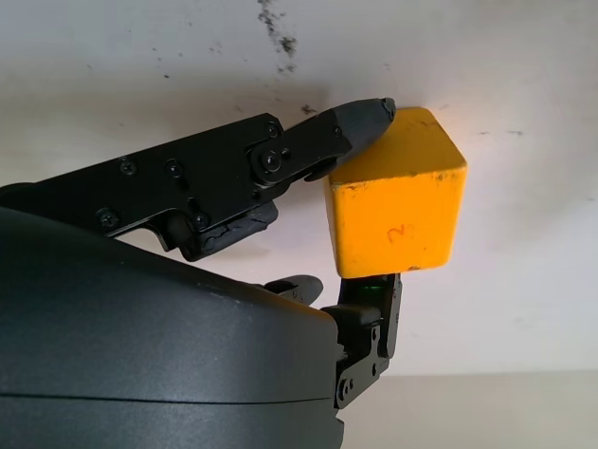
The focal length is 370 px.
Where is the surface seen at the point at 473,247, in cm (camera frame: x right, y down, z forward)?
(11.5, 1.5, 24.3)

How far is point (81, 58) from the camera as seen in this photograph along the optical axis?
15.2 centimetres

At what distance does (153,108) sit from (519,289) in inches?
11.30

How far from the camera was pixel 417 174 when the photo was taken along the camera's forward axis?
0.114 metres

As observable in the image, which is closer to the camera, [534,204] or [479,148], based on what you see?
[479,148]

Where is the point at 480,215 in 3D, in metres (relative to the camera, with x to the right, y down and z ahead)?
(0.106, -0.006, 0.215)

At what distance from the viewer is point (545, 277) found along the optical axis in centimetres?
26.9

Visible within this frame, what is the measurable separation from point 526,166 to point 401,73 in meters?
0.083

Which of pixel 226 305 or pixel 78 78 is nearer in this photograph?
pixel 226 305

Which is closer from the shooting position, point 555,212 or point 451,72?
point 451,72

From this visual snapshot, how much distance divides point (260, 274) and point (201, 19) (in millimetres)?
191

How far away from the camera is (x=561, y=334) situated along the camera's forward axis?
1.156 ft

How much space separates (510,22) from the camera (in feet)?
0.399

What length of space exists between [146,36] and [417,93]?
0.356ft

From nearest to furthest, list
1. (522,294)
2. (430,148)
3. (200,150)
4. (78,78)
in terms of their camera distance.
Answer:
(200,150)
(430,148)
(78,78)
(522,294)

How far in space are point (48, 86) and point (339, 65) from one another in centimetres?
12.7

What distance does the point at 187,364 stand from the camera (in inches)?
2.50

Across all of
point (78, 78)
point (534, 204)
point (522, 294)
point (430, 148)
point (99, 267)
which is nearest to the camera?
point (99, 267)

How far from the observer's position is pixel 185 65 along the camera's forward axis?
0.152 meters

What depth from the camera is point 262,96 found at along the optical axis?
16.3cm

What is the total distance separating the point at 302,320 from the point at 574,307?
32.0cm

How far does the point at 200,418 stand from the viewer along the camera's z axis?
0.213 feet

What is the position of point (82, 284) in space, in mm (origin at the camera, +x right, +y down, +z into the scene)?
(-31, 9, 53)
